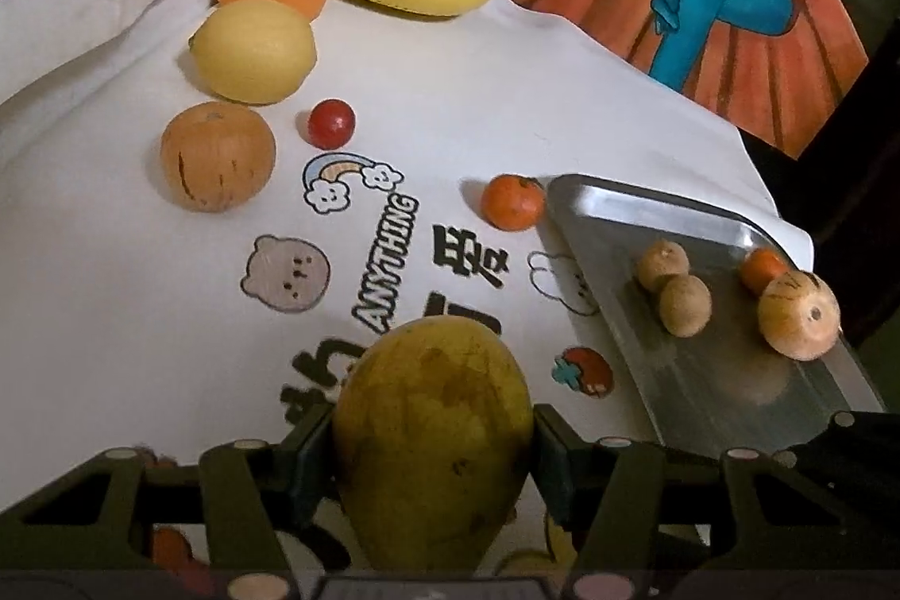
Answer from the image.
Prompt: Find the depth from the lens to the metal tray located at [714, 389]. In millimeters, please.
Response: 261 mm

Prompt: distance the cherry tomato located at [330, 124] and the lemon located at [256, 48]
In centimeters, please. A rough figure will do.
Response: 5 cm

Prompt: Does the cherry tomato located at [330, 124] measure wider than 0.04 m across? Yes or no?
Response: no

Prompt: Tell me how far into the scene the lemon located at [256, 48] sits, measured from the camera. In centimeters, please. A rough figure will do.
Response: 26 cm

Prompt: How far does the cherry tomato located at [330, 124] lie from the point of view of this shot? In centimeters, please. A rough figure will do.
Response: 28 cm

